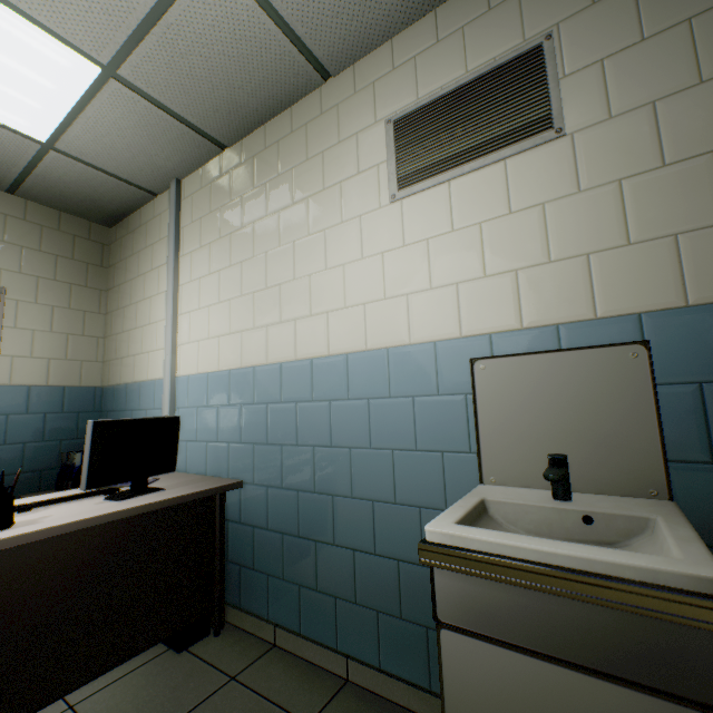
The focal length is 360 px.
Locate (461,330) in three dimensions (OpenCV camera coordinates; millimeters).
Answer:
(468, -116, 1586)

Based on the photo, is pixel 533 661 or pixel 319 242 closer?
pixel 533 661

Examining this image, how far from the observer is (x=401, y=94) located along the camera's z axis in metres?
1.88

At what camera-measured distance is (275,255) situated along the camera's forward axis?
7.60 feet

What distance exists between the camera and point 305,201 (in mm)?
2205

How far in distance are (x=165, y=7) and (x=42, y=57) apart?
2.69ft

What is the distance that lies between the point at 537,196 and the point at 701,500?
1205 mm

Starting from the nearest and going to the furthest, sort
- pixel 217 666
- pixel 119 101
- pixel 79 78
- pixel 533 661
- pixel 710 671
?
pixel 710 671
pixel 533 661
pixel 217 666
pixel 79 78
pixel 119 101

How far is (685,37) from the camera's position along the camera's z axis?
1.24m

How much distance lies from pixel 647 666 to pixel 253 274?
2443 millimetres

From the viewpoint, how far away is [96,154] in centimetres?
272

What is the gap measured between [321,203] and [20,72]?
187cm

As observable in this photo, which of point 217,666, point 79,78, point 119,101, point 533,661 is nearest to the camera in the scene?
point 533,661

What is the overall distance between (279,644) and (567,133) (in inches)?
112

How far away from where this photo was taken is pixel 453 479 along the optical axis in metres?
1.55

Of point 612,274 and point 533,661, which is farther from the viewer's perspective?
point 612,274

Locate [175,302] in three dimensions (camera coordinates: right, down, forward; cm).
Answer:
(-147, -44, 290)

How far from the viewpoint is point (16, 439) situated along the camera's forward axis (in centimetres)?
304

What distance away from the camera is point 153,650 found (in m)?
2.00

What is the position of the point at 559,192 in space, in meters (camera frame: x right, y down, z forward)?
(0.81, -0.65, 1.41)

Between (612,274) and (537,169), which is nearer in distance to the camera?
(612,274)

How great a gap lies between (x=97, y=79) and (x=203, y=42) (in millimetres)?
748

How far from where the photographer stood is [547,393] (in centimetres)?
136
